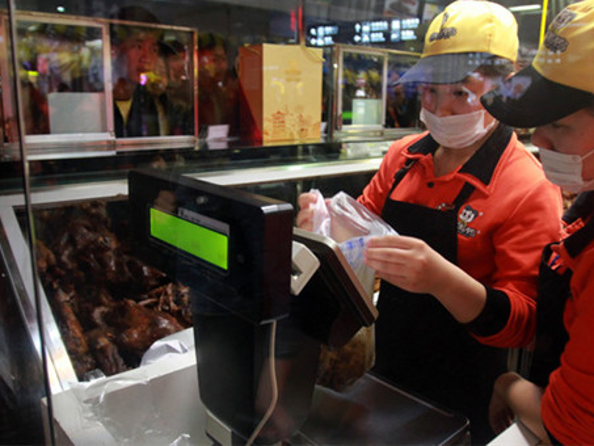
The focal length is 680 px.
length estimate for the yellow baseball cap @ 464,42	0.26 metres.
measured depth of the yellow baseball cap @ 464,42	1.33 metres.
